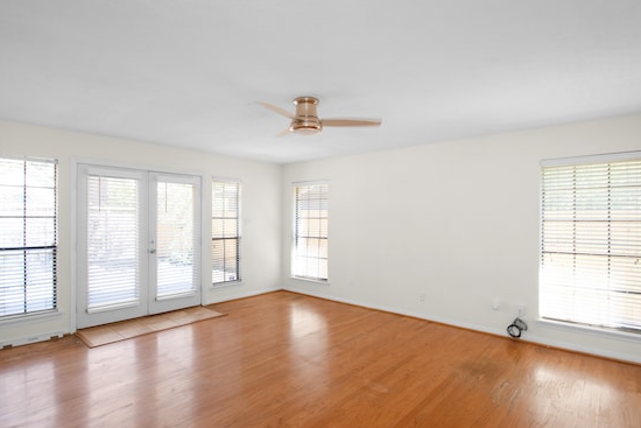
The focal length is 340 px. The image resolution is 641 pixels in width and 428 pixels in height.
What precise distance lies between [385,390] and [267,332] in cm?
190

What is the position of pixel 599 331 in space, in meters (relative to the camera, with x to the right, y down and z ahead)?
(3.00, 1.27, 3.80)

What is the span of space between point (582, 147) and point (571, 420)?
2.80m

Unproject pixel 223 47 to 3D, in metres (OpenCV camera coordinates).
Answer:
(-0.61, -1.05, 2.13)

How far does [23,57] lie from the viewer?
2.27 m

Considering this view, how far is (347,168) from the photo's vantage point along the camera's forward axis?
599cm

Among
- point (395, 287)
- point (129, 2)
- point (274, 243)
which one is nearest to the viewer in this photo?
point (129, 2)

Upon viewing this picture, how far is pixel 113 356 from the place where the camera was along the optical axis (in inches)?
144

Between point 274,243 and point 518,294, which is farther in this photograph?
point 274,243

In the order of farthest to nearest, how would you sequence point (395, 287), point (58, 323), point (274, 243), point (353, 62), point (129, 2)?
1. point (274, 243)
2. point (395, 287)
3. point (58, 323)
4. point (353, 62)
5. point (129, 2)

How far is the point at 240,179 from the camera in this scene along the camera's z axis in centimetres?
627

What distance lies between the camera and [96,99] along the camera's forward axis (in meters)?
3.13

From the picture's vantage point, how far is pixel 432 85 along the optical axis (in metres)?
2.80

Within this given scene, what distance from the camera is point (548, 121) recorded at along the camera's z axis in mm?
3879

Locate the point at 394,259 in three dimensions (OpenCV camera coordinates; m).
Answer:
(1.15, 0.71, 5.43)

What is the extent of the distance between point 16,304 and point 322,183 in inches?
181

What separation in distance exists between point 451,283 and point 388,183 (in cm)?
175

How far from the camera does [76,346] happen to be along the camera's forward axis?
390 cm

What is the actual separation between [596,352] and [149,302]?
18.6 ft

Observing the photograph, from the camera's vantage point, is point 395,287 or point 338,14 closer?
point 338,14

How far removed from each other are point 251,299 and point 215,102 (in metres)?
4.03

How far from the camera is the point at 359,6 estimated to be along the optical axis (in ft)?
5.69

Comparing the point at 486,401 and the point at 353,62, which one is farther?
the point at 486,401
